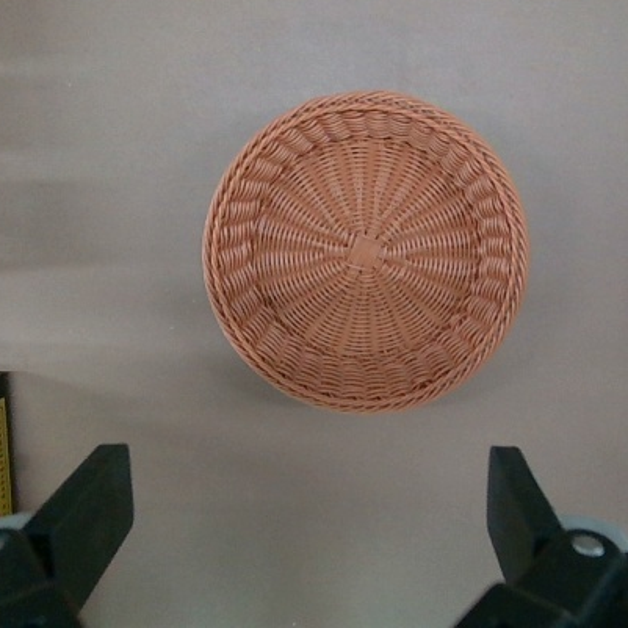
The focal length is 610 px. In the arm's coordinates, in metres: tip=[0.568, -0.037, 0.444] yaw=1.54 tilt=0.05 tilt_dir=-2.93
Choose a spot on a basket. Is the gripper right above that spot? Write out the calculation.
Basket: pixel (367, 243)
Going straight down, the gripper lands at: (350, 262)
Error right in the picture ≈ 0.016 m
Error up in the picture ≈ 0.019 m
Picture right, in the arm's axes = (cos(yaw), sin(yaw)) = (cos(1.54), sin(1.54)) = (0.031, 1.000)
Picture up, in the arm's axes = (-sin(yaw), cos(yaw)) = (-1.000, 0.031)
Move = error right × picture right + error up × picture up = 0.016 × (0.031, 1.000) + 0.019 × (-1.000, 0.031) = (-0.019, 0.017) m
Target = tip + move = (0.568, -0.037) + (-0.019, 0.017) = (0.549, -0.020) m
Length of the move = √((-0.019)² + 0.017²) = 0.025 m
Lined up (within 0.02 m)? 0.025 ≥ 0.02, so no
